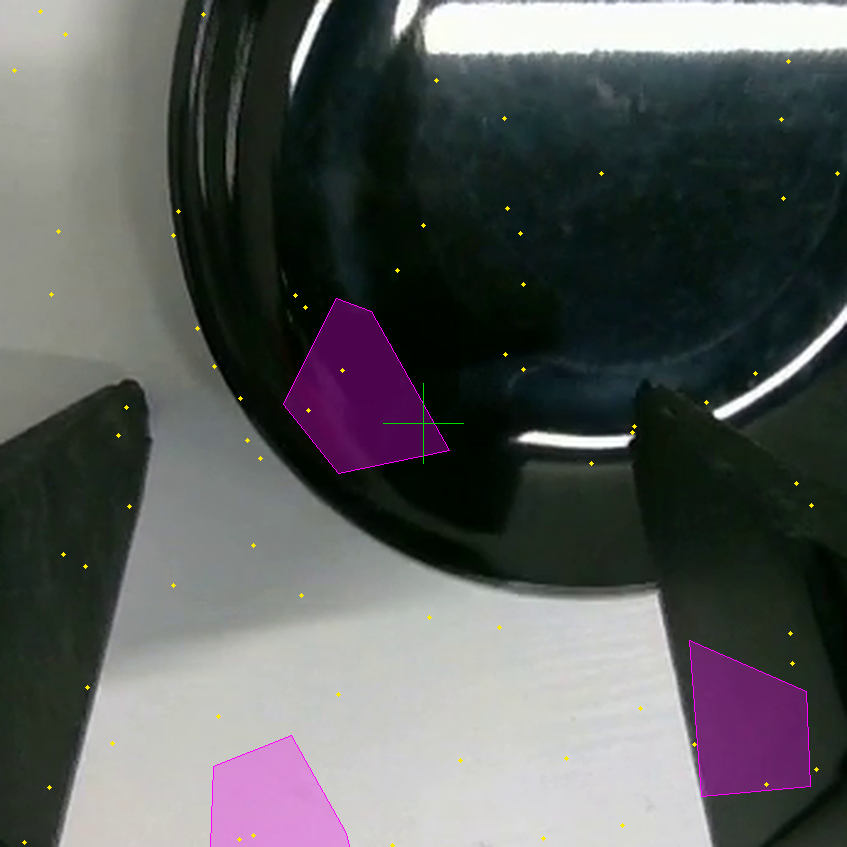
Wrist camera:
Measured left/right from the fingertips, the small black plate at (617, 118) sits 3.6 cm to the right.
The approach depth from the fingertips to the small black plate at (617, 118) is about 3.4 cm.
